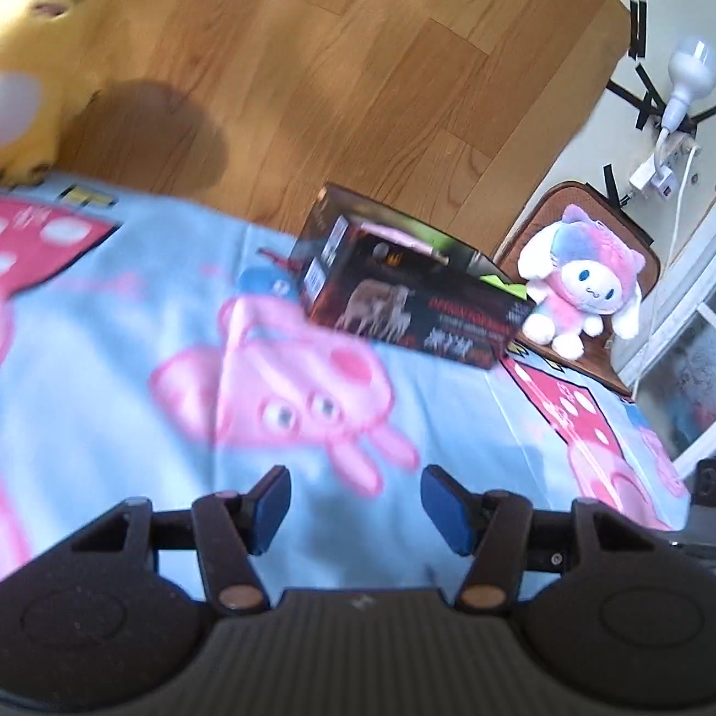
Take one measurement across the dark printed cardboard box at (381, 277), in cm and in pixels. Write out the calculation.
True size ≈ 21.4 cm
Edges: (297, 240), (513, 336)
Size in pixels = √((513 - 297)² + (336 - 240)²) = 236 px
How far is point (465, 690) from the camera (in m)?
0.037
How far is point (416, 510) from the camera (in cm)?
21.1
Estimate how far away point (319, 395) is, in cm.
24.2
